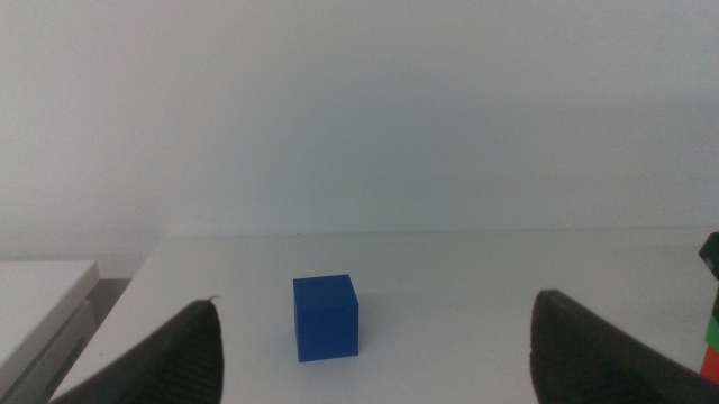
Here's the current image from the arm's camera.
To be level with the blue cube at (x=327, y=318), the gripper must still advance 25 cm.
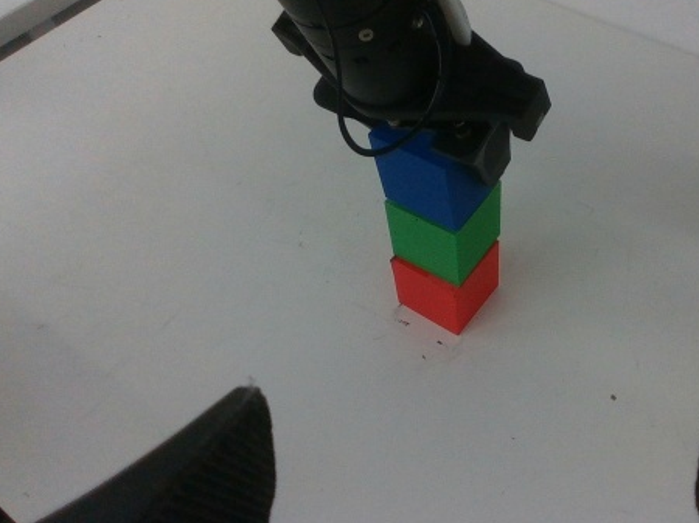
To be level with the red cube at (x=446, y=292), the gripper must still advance 30 cm.
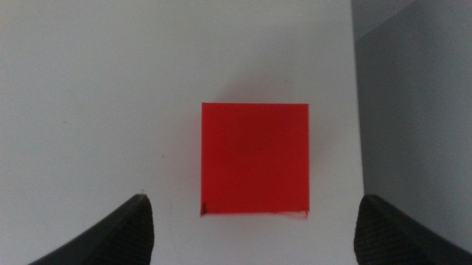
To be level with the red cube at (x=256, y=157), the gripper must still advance 4 cm.
